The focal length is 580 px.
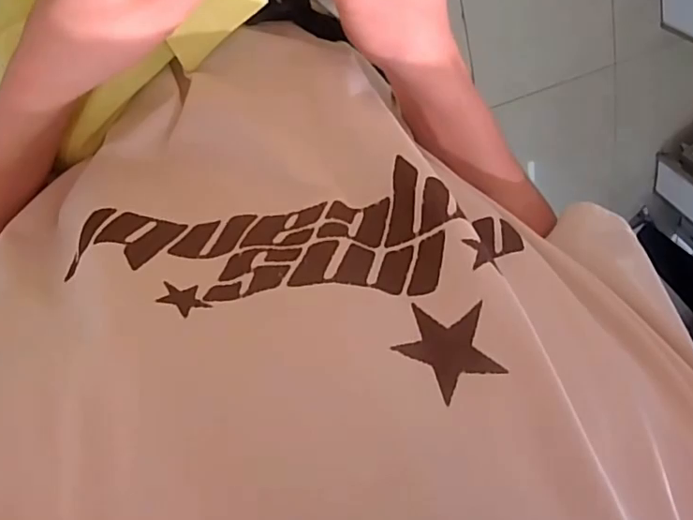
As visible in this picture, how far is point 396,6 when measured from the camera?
0.908 feet

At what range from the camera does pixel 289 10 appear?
14.38 inches

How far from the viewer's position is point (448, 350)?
9.02 inches

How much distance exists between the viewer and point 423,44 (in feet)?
0.974

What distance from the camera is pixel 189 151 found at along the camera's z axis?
0.299 m

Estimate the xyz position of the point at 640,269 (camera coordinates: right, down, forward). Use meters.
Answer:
(0.214, 0.010, 0.377)

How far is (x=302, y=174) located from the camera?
29.0 centimetres

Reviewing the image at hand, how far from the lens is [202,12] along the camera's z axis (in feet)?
0.997

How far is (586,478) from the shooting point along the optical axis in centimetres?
19.1

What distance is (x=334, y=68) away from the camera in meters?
0.319
